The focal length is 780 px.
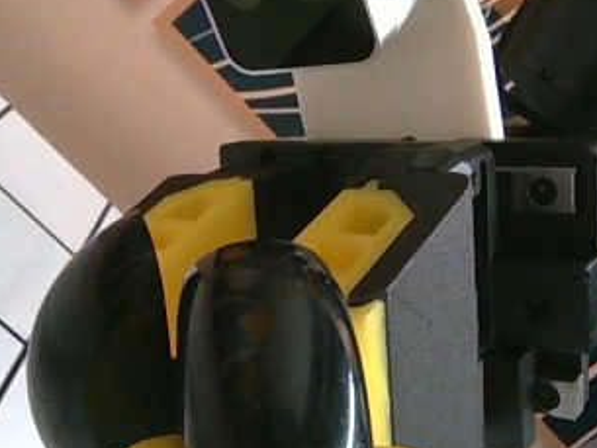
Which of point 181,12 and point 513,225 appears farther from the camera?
point 181,12

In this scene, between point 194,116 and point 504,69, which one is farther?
point 194,116

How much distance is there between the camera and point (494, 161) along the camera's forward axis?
0.160 metres

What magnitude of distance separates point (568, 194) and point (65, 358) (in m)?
0.106

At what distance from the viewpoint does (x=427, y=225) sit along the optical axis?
0.131m

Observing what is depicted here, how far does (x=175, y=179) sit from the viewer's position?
0.589 ft

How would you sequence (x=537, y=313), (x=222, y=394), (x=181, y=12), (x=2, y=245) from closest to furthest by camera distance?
(x=222, y=394)
(x=537, y=313)
(x=2, y=245)
(x=181, y=12)

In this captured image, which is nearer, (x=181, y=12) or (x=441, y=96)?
(x=441, y=96)

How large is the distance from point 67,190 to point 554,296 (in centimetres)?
43.6

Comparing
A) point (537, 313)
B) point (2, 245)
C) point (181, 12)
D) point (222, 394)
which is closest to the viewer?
point (222, 394)

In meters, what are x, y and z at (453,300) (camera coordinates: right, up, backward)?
(0.027, -0.013, -0.136)

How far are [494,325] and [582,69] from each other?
0.283ft

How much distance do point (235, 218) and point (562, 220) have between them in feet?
0.224

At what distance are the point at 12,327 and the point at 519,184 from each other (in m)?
0.316

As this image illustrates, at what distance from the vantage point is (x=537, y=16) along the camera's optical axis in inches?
8.79

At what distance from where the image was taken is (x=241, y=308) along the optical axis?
0.081 meters

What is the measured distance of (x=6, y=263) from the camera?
434 millimetres

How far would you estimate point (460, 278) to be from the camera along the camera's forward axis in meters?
0.139

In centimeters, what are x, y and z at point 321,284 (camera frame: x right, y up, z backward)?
(0.3, -0.7, -8.7)

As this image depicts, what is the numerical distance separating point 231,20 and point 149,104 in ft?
1.528

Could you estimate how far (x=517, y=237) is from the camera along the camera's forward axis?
169mm

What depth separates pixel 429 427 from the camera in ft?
0.431

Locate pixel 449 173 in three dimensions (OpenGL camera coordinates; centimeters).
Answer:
(2.8, 1.0, -14.7)
